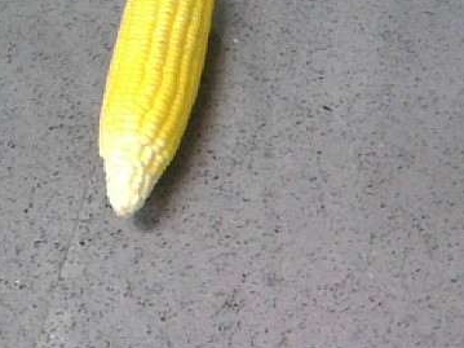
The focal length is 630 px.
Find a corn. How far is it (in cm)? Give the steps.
Location: (158, 61)
Opposite edges: (110, 68), (197, 89)
Size in pixels = sqrt((197 - 110)**2 + (89 - 68)**2) = 89 px
Actual size ~ 4.5 cm
Distance from the camera = focal length * actual size / size in pixels = 630 * 4.5 / 89 = 31.9 cm
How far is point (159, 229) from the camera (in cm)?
32.0
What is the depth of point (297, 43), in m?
0.393
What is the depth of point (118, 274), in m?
0.306
